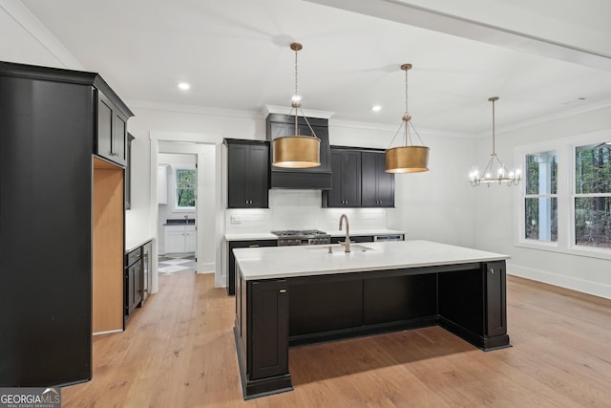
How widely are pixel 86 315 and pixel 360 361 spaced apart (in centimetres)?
219

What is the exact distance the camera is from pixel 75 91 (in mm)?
2275

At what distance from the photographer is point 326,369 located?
2535 mm

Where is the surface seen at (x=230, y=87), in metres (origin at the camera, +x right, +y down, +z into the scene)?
(-0.97, -1.51, 4.02)

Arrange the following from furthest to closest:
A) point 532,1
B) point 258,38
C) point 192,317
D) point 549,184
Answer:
point 549,184, point 192,317, point 258,38, point 532,1

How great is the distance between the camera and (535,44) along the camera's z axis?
2.07 meters

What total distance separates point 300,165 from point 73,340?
2224 millimetres

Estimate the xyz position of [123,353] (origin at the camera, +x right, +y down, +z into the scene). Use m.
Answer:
(-1.65, 1.35, 2.82)

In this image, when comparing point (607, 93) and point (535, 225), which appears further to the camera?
point (535, 225)

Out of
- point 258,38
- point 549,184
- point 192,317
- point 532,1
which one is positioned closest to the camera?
point 532,1

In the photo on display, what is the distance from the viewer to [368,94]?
4.30 meters

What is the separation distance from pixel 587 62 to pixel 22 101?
4.06 m

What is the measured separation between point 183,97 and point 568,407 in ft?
16.7

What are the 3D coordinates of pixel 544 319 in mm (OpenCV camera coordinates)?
(2770, 1338, 3598)

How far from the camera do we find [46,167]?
2.21 meters

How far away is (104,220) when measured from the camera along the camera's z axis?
321cm

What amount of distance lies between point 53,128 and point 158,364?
6.61 feet

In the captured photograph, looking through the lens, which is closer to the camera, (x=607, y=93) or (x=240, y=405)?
(x=240, y=405)

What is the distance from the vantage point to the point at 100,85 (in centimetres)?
243

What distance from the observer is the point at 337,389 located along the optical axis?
227 centimetres

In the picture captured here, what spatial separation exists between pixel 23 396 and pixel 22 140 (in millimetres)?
1749

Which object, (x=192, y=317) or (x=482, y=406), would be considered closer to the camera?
(x=482, y=406)

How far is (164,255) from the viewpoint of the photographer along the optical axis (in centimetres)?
771
